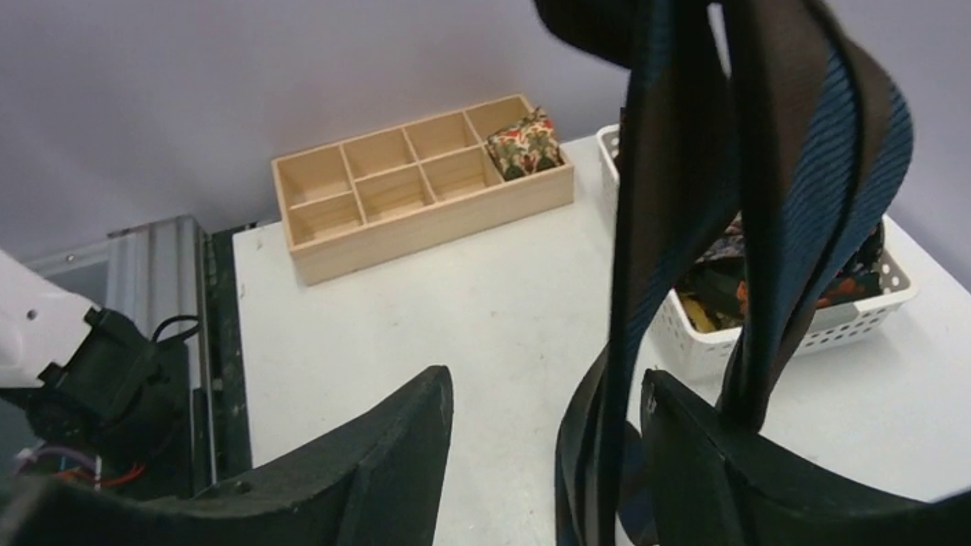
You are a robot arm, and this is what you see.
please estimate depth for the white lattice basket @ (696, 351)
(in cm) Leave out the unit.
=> 49.6
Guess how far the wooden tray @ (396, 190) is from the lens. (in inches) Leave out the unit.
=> 26.9
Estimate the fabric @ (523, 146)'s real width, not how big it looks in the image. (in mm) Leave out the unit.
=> 74
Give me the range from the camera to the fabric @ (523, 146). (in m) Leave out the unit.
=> 0.643
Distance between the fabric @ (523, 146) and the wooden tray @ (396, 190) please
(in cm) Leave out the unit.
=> 15.7
